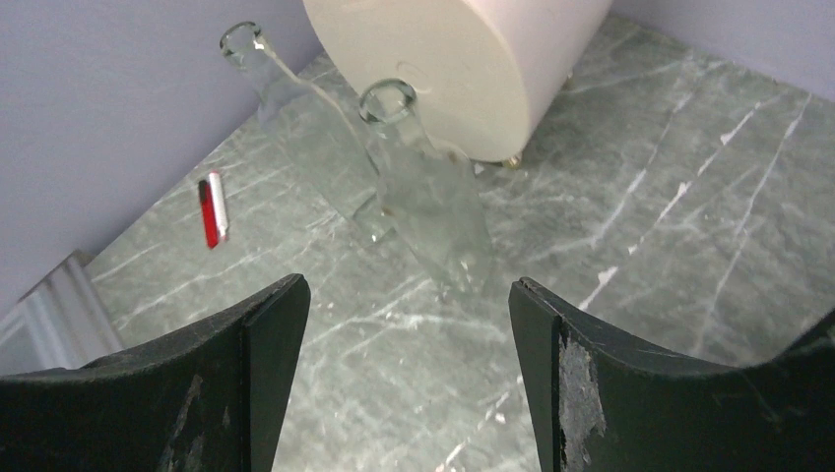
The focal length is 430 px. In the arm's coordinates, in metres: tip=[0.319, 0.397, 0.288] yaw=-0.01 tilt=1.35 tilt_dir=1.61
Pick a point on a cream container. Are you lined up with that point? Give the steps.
Cream container: pixel (463, 59)
Going straight down, the gripper lands at: (488, 387)
Error right in the picture ≈ 0.014 m (measured parallel to the ground, though from here the point appears left of the landing spot)
Error up in the picture ≈ 0.211 m
Picture right, in the arm's axes = (cos(yaw), sin(yaw)) = (cos(-0.01), sin(-0.01)) = (1.000, -0.010)
Picture up, in the arm's axes = (-sin(yaw), cos(yaw)) = (0.010, 1.000)
Move = error right × picture right + error up × picture up = 0.014 × (1.000, -0.010) + 0.211 × (0.010, 1.000) = (0.016, 0.211) m
New position = tip + move = (0.319, 0.397) + (0.016, 0.211) = (0.335, 0.608) m
Length of the move = √(0.016² + 0.211²) = 0.212 m
Lined up (within 0.02 m)? 0.212 ≥ 0.02, so no
